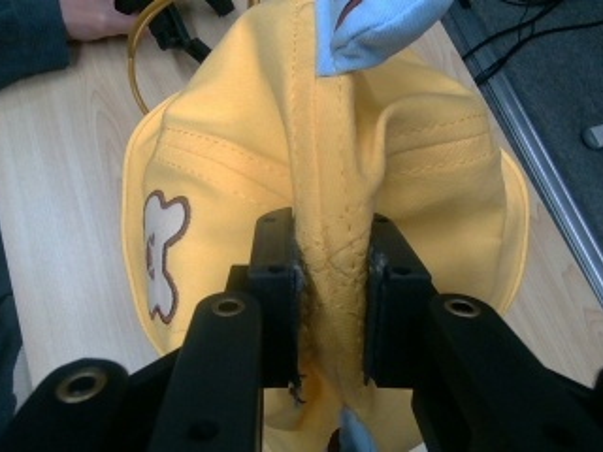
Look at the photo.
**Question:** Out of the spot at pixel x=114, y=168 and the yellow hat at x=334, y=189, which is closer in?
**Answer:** Of the spot at pixel x=114, y=168 and the yellow hat at x=334, y=189, the one in front from the camera's view is the yellow hat at x=334, y=189.

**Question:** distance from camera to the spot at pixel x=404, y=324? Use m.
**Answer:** Relative to the camera, the spot at pixel x=404, y=324 sits at a depth of 0.080 meters.

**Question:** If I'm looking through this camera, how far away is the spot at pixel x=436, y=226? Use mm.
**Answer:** The spot at pixel x=436, y=226 sits 134 millimeters from the camera.

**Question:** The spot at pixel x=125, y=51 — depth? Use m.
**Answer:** From the viewpoint of this photo, the spot at pixel x=125, y=51 is 0.485 meters away.

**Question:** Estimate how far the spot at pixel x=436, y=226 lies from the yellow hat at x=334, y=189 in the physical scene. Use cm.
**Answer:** Going straight from the yellow hat at x=334, y=189 to the spot at pixel x=436, y=226 covers 6.1 centimeters.

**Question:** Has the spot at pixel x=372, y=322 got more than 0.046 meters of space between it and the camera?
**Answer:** yes

